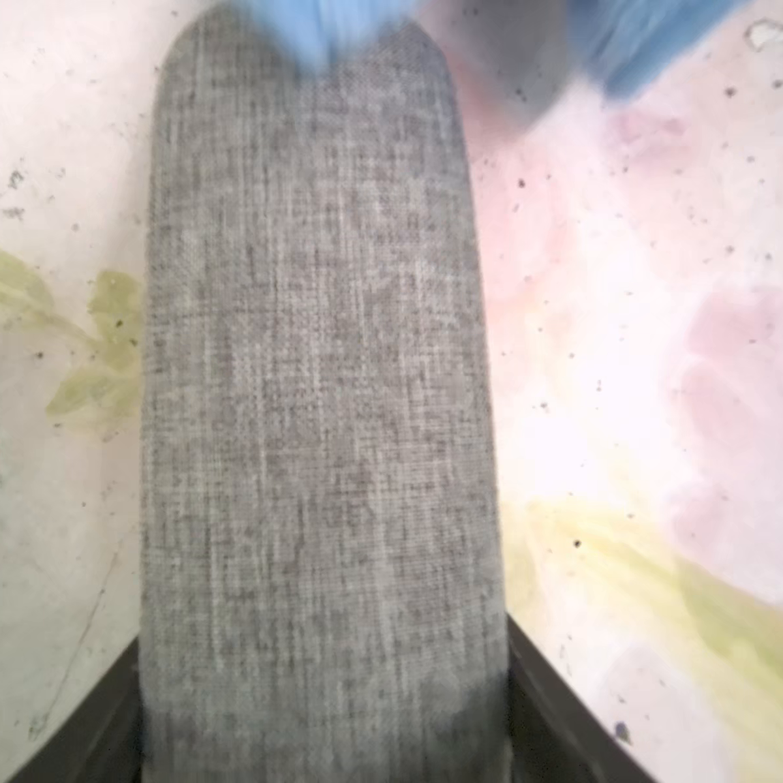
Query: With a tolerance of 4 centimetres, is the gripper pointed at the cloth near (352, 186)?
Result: no
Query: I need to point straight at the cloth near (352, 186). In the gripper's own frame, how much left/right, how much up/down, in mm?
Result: To center the cloth near (352, 186) on the tool axis, the gripper moves 3 millimetres right and 83 millimetres up.
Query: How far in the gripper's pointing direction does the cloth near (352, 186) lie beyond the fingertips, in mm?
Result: The fingertips would draw even with the cloth near (352, 186) after a forward move of 12 millimetres.
